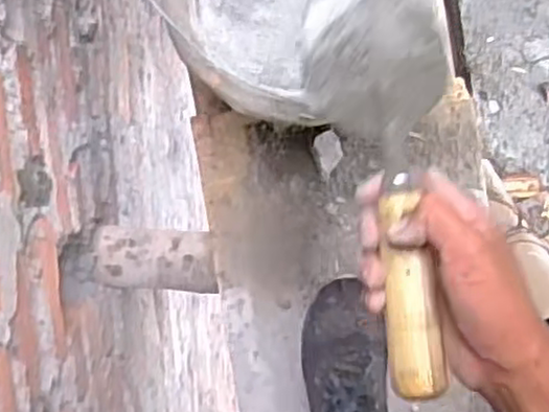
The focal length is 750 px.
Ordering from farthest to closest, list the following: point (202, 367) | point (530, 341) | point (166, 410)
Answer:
point (202, 367) → point (166, 410) → point (530, 341)

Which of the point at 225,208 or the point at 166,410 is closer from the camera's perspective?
the point at 225,208

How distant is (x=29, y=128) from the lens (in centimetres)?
79.8

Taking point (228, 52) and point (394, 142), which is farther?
point (228, 52)

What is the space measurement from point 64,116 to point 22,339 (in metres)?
0.287

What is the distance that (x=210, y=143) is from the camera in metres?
0.896

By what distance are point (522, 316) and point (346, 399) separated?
46.0 cm

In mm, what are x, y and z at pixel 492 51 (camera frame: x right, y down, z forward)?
(778, -552, 2631)

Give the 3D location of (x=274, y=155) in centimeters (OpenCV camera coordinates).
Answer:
(0.1, -6.0, 89.6)

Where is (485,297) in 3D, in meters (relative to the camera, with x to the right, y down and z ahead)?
(0.111, 0.048, 0.390)

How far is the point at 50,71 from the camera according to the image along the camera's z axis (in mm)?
868

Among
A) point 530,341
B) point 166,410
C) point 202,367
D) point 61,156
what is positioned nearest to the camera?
point 530,341

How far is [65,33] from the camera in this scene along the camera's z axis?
927 mm

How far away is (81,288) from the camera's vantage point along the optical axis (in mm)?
985

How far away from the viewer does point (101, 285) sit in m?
1.027

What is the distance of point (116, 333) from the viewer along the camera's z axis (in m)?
1.053

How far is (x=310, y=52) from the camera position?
46.2cm

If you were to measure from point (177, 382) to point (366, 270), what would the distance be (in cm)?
99.8

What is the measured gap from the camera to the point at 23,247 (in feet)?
2.493

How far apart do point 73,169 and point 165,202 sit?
0.506 metres

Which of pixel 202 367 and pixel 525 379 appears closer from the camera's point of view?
pixel 525 379

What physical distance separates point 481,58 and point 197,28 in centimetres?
208.5

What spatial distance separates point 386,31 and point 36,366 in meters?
0.503
